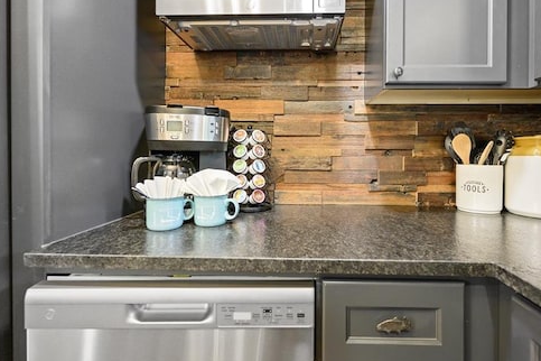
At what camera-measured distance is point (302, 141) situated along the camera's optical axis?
54.7 inches

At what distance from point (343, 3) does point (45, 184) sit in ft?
3.14

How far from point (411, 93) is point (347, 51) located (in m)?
0.38

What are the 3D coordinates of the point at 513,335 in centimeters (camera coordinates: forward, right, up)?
(65, 49, -31)

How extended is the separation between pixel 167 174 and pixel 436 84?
3.03ft

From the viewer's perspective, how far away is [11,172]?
841 mm

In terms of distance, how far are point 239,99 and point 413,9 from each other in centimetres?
75

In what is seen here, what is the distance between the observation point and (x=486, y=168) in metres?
1.16

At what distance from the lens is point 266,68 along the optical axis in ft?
4.54

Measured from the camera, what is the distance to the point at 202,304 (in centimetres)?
74

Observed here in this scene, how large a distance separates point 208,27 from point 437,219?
40.4 inches

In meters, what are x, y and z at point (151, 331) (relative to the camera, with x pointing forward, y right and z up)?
(0.74, -0.25, -0.32)

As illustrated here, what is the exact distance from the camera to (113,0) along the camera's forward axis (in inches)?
41.4

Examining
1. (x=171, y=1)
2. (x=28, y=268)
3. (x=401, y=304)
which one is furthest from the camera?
(x=171, y=1)

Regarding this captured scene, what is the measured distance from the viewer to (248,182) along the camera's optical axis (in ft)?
4.09

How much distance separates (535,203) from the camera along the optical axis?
107 centimetres

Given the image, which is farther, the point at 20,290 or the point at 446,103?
the point at 446,103

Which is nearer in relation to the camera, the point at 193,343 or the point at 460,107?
the point at 193,343

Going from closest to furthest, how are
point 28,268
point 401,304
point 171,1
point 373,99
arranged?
1. point 401,304
2. point 28,268
3. point 171,1
4. point 373,99

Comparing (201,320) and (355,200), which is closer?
(201,320)

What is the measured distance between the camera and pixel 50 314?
0.75m

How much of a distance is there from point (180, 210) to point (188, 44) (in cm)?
74

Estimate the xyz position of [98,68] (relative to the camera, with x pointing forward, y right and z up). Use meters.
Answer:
(1.00, -0.51, 0.34)
